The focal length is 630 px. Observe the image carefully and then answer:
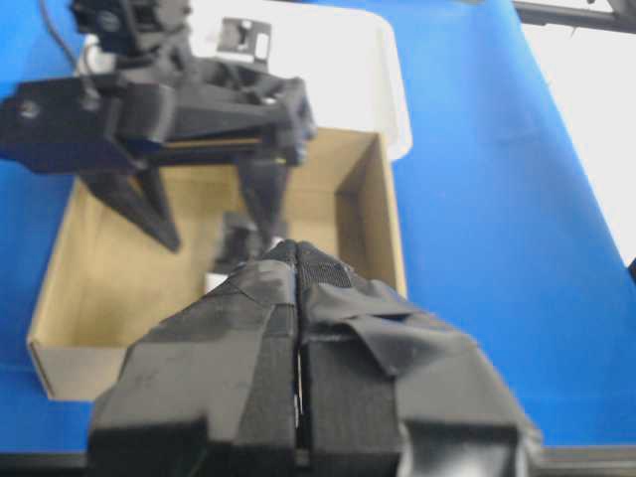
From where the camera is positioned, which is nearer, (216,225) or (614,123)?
(216,225)

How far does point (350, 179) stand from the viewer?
546mm

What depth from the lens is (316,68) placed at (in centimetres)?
67.0

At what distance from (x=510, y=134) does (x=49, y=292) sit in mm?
465

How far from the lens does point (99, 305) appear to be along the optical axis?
1.480 ft

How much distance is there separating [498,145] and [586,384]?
258 mm

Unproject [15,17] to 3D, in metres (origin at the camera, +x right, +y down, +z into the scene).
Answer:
(-0.307, -0.229, 0.661)

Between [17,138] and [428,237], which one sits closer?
[17,138]

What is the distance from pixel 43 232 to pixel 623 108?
0.734m

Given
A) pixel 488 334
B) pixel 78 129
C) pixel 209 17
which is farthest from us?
pixel 209 17

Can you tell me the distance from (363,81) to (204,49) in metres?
0.169

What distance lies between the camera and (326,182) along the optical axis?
1.795ft

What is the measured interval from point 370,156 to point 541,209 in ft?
0.570

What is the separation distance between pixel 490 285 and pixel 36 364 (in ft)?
1.113

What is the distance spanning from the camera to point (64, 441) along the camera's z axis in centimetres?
38.8

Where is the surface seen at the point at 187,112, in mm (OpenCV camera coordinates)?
(-58, -59, 307)

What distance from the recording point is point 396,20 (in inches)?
29.65

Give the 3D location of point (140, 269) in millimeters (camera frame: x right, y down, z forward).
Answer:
(-125, 27, 476)

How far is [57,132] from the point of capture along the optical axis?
0.295 m

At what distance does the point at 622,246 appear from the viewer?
0.555m

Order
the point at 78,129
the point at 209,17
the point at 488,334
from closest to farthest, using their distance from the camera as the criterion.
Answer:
the point at 78,129 < the point at 488,334 < the point at 209,17

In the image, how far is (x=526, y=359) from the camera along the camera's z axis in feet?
1.540

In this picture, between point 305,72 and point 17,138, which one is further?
point 305,72
